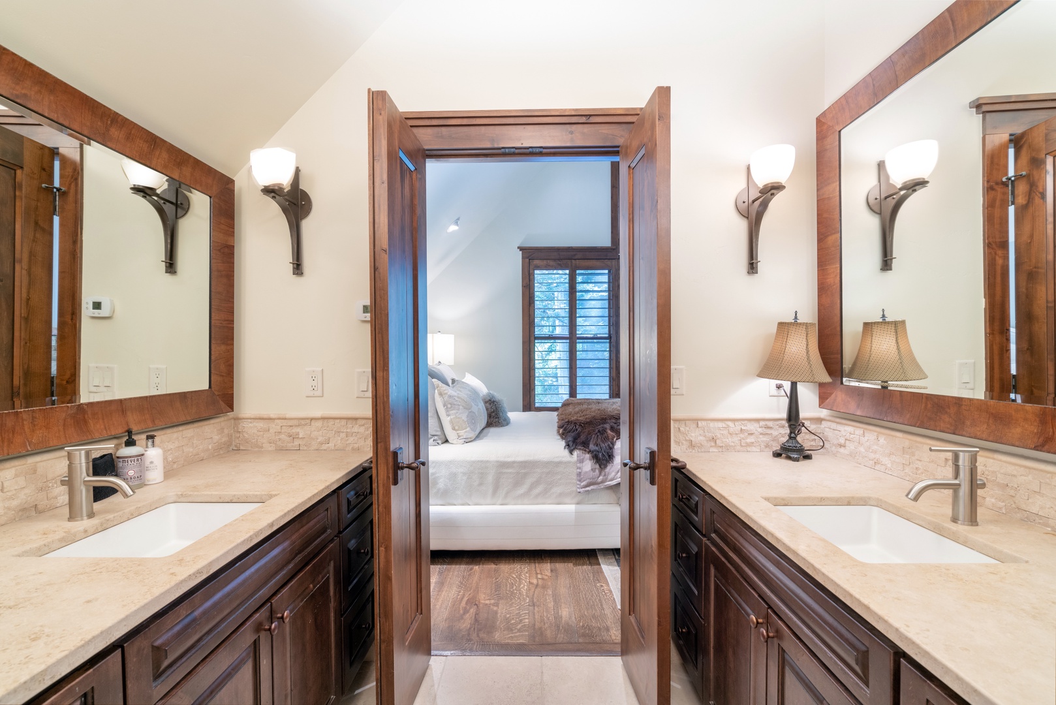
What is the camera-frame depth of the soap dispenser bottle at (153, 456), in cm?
142.0
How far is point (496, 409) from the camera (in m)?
3.51
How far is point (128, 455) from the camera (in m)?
1.36
